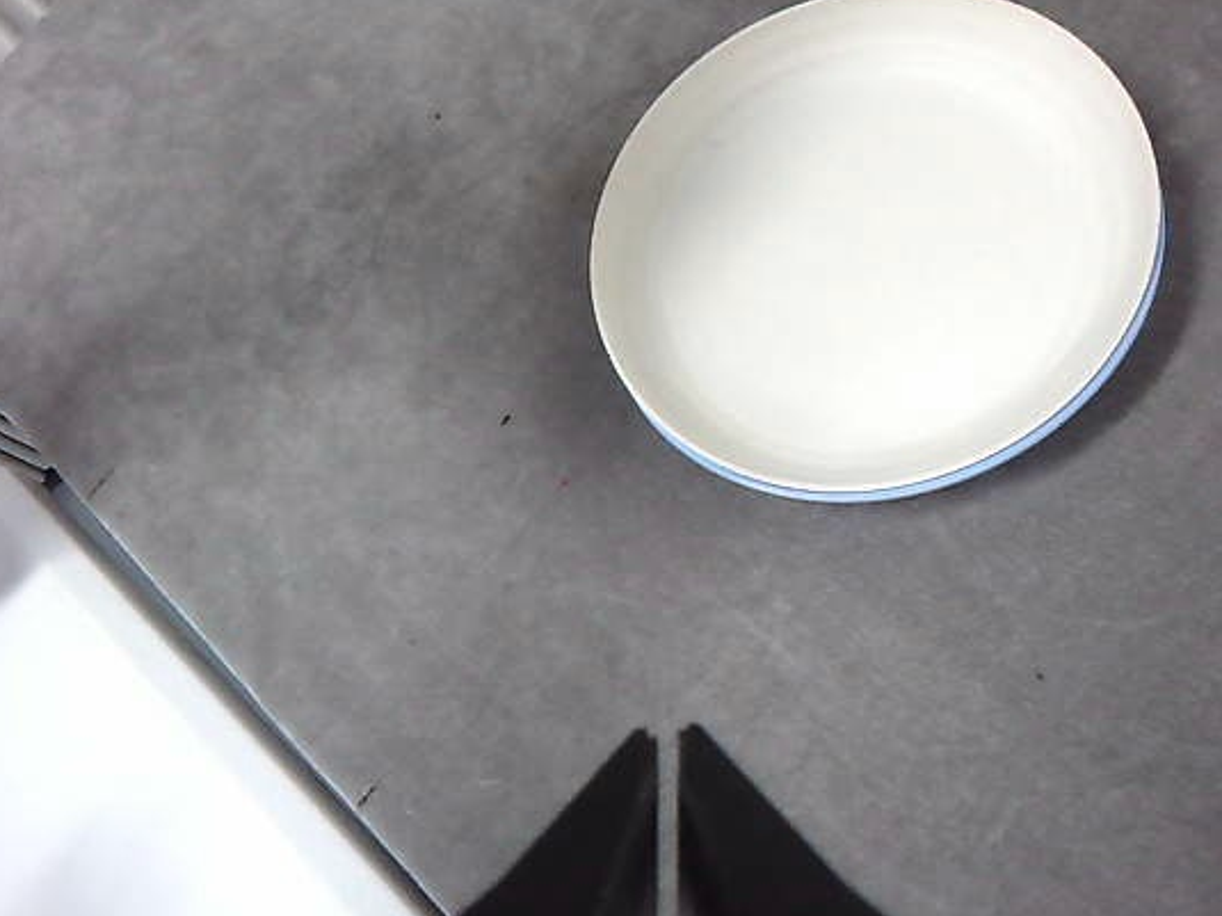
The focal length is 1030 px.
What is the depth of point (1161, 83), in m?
0.387
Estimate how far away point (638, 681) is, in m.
0.369
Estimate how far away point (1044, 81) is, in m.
0.375
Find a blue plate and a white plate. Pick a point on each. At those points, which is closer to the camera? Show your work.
Blue plate: pixel (919, 480), depth ≈ 34.2 cm
White plate: pixel (873, 234), depth ≈ 39.4 cm
Compare the depths: 34.2 < 39.4
Answer: blue plate
